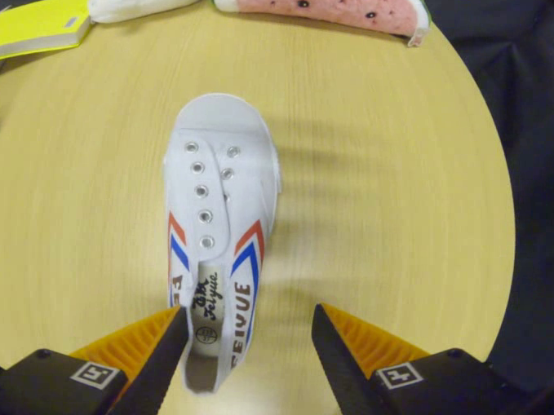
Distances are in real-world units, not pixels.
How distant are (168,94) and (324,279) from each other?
0.824 ft

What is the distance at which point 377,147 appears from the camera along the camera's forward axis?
0.246 metres

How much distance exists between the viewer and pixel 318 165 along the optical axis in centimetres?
23.3

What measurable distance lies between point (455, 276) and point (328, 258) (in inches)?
6.44

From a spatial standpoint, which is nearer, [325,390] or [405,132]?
[325,390]

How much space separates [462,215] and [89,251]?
387 mm

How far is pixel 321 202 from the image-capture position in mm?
227

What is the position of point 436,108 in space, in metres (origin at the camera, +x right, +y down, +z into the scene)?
(0.212, -0.146, 0.271)

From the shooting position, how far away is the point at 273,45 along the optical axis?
0.836 ft

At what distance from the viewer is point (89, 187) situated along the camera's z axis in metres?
0.198

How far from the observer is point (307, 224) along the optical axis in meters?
0.221

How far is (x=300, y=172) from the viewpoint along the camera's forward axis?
9.02 inches

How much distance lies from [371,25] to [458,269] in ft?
1.183

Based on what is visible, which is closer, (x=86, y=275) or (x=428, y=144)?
(x=86, y=275)

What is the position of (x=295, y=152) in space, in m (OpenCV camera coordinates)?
(0.017, -0.057, 0.232)

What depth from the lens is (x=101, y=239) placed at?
0.191 m

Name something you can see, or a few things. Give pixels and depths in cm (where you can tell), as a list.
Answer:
- white canvas shoe [219, 216]
- yellow book [29, 28]
- round wooden table [376, 232]: 22.9 cm

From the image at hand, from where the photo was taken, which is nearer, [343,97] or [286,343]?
[286,343]
